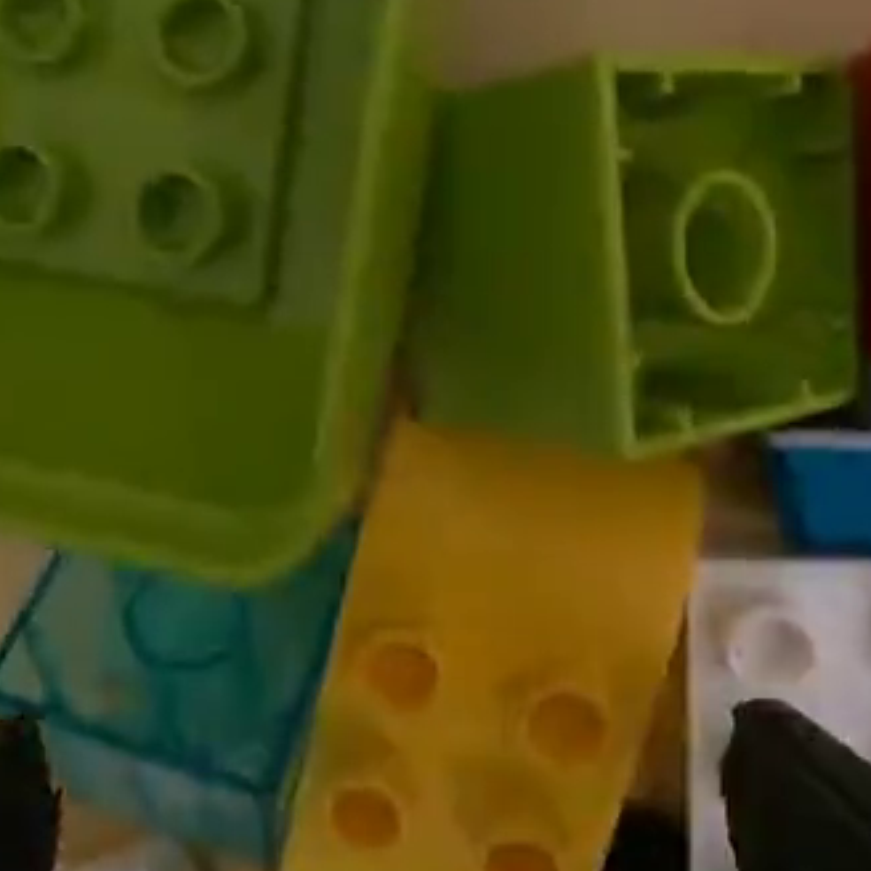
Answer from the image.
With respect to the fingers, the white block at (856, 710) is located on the right.
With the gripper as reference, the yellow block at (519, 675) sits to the right.
